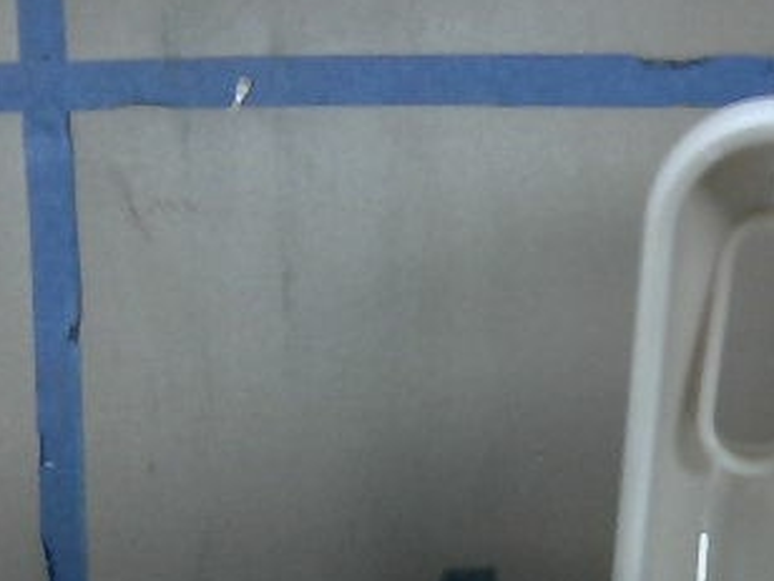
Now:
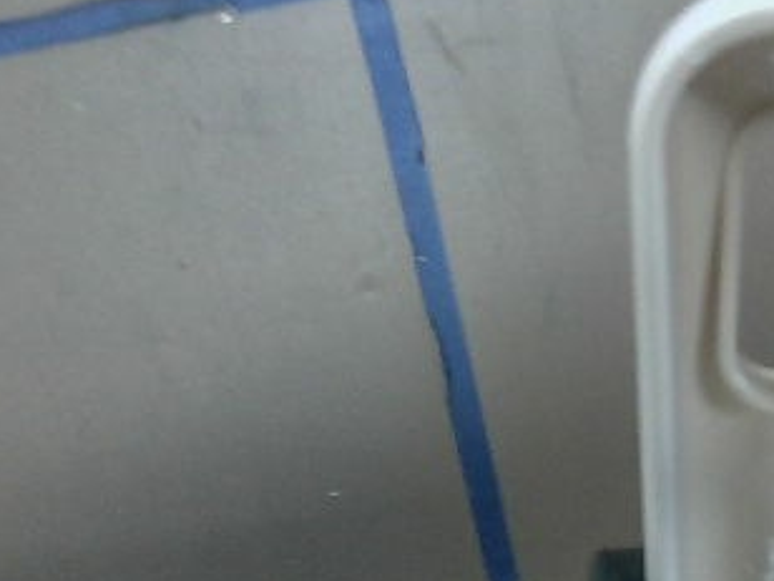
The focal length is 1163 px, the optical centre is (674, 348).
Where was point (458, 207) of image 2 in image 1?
[110, 408]
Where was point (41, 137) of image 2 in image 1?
out of view
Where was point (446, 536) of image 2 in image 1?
out of view
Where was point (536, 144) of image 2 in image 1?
[226, 347]
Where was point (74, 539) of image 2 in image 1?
out of view
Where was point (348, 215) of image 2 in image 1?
out of view
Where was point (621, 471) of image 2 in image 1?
out of view
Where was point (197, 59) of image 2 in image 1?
out of view
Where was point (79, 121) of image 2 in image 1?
out of view
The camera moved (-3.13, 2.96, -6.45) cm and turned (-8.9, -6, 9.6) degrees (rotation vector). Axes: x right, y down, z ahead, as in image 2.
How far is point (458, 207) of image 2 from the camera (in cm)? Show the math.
Same point in image 1: (110, 408)
Lens distortion: small
Corrected for the turn = (110, 408) rotated by (8.9, 6, -9.6) degrees = (256, 308)
Parallax in x = 256 − 458 = -202 px
Pixels from centre = 256 − 674 = -418 px
Depth = (focal length × move right − pixels from centre × move ahead) ÷ parallax = (1163 × (-3.13) − (-418) × (-6.45)) ÷ (-202) = (-3640.19 − 2696.1) ÷ (-202) = -6336.29 ÷ (-202) = 31.4 cm
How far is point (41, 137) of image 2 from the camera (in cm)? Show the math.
Same point in image 1: out of view, so can't triangulate
Depth by eye ≈ 33.3 cm
